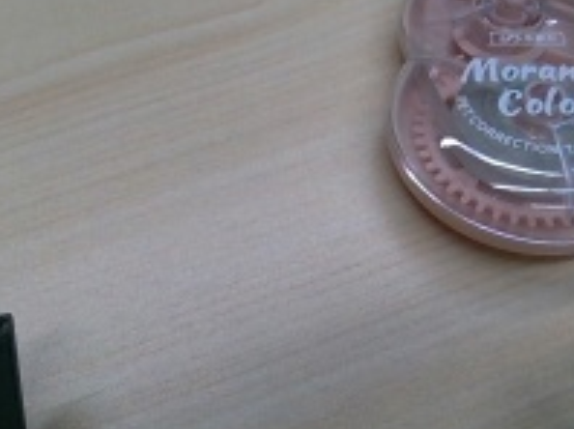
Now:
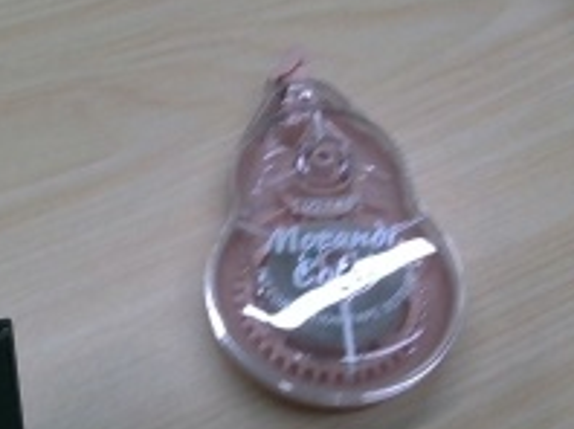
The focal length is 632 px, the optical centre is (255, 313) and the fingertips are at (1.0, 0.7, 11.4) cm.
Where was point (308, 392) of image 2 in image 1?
[506, 238]
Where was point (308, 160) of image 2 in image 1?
out of view
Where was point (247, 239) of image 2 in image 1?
[424, 85]
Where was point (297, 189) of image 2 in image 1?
[480, 31]
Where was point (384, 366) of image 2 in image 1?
out of view
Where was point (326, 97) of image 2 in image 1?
out of view
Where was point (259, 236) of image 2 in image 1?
[437, 82]
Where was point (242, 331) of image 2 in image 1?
[427, 173]
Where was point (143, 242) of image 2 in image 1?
[303, 90]
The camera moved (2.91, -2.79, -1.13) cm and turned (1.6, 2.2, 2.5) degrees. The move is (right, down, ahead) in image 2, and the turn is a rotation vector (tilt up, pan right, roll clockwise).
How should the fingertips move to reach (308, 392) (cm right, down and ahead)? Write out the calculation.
Same point in image 1: (506, 238)
Lens distortion: small
Without the rotation = (506, 238) rotated by (-1.6, -2.2, -2.5) degrees = (475, 247)
Disparity in x = 475 - 308 = 167 px
Pixels from centre = 475 - 255 = 220 px
Depth = (focal length * move right - pixels from centre * move ahead) / disparity = (632 * 2.91 - 220 * (-1.13)) / 167 = (1839.12 - (-248.6)) / 167 = 2087.72 / 167 = 12.5 cm
Right of the camera = (x - centre x) * depth / focal length = (308 - 255) * 12.5 / 632 = 1.0 cm
Down from the camera = (y - centre y) * depth / focal length = (392 - 313) * 12.5 / 632 = 1.6 cm
From the fingertips = (right, down, depth) - fingertips = (1.0, 1.6, 12.5) - (1.0, 0.7, 11.4) = (0.0, 0.9, 1.1) cm
Would the fingertips close on that exact spot? maybe
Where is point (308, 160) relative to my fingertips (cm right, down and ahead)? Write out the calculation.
Same point in image 1: out of view, so can't triangulate
Depth by eye: about 14.4 cm
Right of the camera = (x - centre x) * depth / focal length = (308 - 255) * 14.4 / 632 = 1.2 cm
Down from the camera = (y - centre y) * depth / focal length = (160 - 313) * 14.4 / 632 = -3.5 cm
From the fingertips = (right, down, depth) - fingertips = (1.2, -3.5, 14.4) - (1.0, 0.7, 11.4) = (0.2, -4.2, 3.0) cm
Would the fingertips close on that exact spot? no
